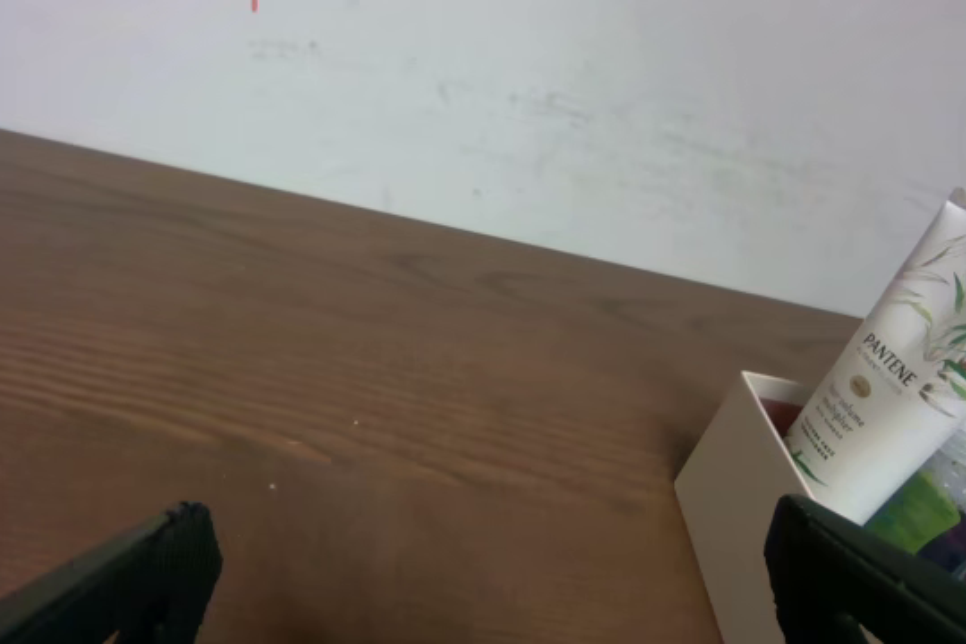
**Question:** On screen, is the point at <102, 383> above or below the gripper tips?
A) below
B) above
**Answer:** B)

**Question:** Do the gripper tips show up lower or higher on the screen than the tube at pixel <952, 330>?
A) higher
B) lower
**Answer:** B)

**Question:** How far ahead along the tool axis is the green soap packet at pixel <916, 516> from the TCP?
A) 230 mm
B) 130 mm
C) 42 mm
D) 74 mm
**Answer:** B)

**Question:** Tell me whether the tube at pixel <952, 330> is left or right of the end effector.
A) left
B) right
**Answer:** B)

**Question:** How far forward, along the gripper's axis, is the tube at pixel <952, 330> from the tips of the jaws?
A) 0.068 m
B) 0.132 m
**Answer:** B)

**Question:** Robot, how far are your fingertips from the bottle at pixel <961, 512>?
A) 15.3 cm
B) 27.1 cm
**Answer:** B)

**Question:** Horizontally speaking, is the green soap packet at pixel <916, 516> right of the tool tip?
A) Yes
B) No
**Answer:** A)

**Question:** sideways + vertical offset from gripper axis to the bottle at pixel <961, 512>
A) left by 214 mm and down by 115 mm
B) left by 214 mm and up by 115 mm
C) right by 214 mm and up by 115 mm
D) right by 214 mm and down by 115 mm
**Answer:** D)

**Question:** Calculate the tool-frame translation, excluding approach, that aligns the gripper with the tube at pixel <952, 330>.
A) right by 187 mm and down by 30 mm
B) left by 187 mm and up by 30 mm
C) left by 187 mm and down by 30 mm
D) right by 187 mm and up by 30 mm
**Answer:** A)

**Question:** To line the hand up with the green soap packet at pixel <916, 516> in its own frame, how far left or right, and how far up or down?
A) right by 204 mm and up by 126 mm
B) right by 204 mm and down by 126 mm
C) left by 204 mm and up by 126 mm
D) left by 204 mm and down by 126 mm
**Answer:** B)

